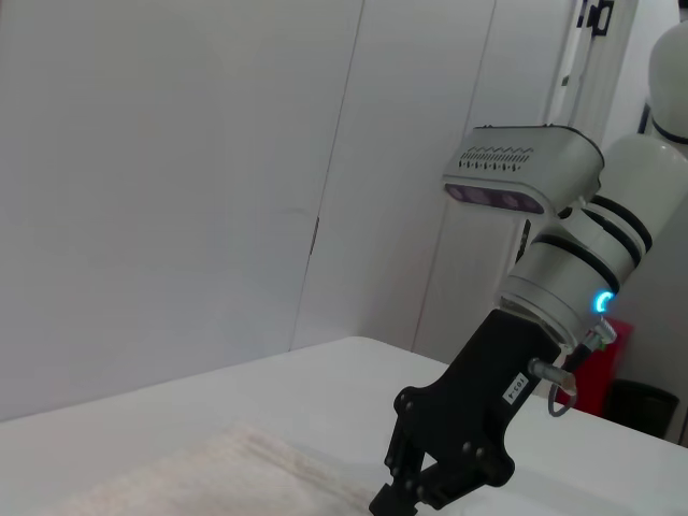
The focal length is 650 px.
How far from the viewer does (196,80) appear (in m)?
0.533

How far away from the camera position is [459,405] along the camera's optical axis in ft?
1.258

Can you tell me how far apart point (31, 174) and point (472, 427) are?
327mm

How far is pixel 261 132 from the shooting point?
624 mm

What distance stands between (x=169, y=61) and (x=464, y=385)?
0.326 meters

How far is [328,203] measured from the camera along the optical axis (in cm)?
76.8

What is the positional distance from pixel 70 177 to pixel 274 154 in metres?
0.229

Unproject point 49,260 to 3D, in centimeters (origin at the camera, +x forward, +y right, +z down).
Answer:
(47.5, -20.6, 0.0)

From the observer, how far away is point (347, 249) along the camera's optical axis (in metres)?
0.840

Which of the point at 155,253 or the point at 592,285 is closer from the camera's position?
the point at 592,285

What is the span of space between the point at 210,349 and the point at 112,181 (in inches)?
8.91

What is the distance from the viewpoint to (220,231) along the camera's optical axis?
2.043ft

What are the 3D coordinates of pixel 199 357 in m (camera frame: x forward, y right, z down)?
(0.651, -0.136, 0.096)

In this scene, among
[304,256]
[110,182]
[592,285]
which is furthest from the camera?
[304,256]

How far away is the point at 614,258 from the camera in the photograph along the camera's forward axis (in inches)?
14.61

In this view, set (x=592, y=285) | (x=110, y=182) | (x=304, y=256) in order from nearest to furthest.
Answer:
(x=592, y=285) → (x=110, y=182) → (x=304, y=256)

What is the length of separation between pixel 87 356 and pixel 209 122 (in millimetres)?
218

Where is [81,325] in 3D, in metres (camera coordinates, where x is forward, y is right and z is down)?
(0.516, -0.200, 0.050)

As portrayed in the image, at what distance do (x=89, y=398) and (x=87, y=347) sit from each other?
46 mm

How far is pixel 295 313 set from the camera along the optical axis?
2.565 feet

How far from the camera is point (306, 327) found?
813 mm

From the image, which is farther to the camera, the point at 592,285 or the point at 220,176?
the point at 220,176

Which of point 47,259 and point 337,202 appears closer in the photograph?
point 47,259
